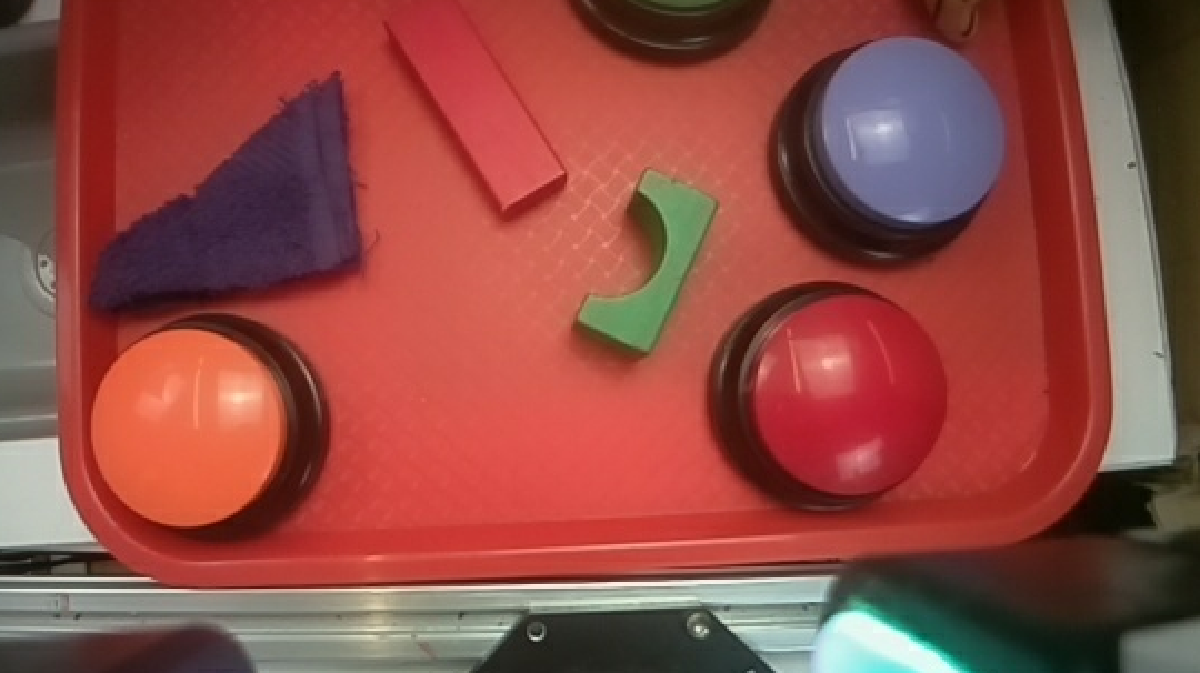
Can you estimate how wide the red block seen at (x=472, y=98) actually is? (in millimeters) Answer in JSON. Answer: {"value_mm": 29}
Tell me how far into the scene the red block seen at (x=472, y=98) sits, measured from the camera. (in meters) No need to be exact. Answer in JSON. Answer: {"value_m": 0.28}
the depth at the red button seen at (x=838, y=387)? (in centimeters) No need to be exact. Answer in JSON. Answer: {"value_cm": 25}
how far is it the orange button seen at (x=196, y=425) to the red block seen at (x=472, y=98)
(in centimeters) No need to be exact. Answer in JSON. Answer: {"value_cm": 16}
